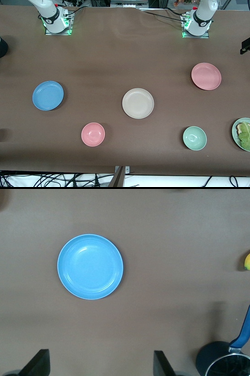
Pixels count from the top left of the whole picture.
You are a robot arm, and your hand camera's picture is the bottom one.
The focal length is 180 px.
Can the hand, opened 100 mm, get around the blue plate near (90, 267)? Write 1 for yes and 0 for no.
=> 0
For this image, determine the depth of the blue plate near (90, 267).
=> 55.2 cm.
